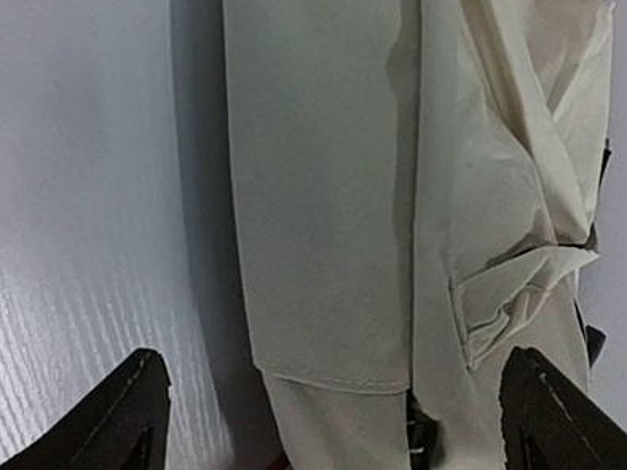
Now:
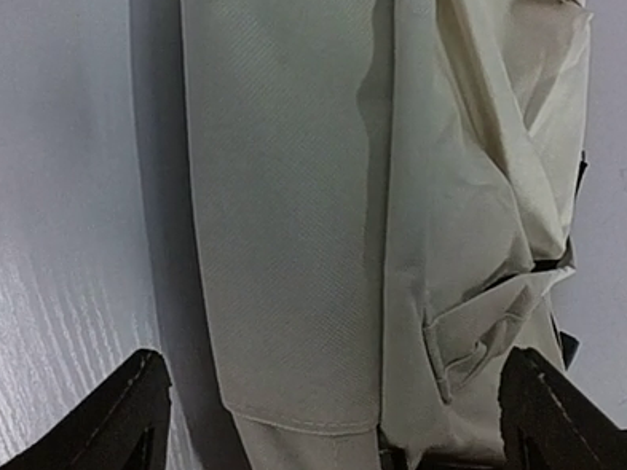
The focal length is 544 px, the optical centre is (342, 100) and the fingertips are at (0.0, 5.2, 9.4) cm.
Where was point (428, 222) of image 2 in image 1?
[453, 188]
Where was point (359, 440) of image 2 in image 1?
[386, 401]
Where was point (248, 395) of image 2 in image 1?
[278, 353]
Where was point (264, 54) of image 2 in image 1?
[298, 24]
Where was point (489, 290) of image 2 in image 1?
[512, 259]
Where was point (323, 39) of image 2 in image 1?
[353, 10]
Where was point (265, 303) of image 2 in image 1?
[297, 260]
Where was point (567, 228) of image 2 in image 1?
[591, 214]
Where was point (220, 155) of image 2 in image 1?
[258, 117]
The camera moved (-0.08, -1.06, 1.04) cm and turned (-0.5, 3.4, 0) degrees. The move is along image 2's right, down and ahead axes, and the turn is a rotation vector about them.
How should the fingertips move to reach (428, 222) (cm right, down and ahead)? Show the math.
Match in image 1: (453, 188)
Lens distortion: small
With the camera's turn undone = (453, 188) rotated by (0.5, -3.4, 0) degrees = (420, 182)
Parallax in y = 182 − 222 = -40 px
Pixels from centre = 182 − 100 = 82 px
Depth = (focal length × move down − pixels from centre × move ahead) ÷ parallax = (544 × (-1.06) − 82 × 1.04) ÷ (-40) = (-576.64 − 85.28) ÷ (-40) = -661.92 ÷ (-40) = 16.5 cm
Right of the camera = (x − centre x) × depth ÷ focal length = (428 − 342) × 16.5 ÷ 544 = 2.6 cm
Down from the camera = (y − centre y) × depth ÷ focal length = (222 − 100) × 16.5 ÷ 544 = 3.7 cm
From the fingertips = (right, down, depth) − fingertips = (2.6, 3.7, 16.5) − (0.0, 5.2, 9.4) = (2.6, -1.5, 7.1) cm
Is that point where the fingertips would close? no
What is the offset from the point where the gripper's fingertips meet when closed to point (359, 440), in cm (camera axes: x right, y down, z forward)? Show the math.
Match in image 1: (386, 401)
Lens distortion: too large to triangulate
Estimated depth ≈ 14.2 cm
Right of the camera ≈ 0.5 cm
Down from the camera ≈ 10.3 cm
From the fingertips = (right, down, depth) − fingertips = (0.5, 10.3, 14.2) − (0.0, 5.2, 9.4) = (0.5, 5.1, 4.8) cm
Is that point where the fingertips would close? no
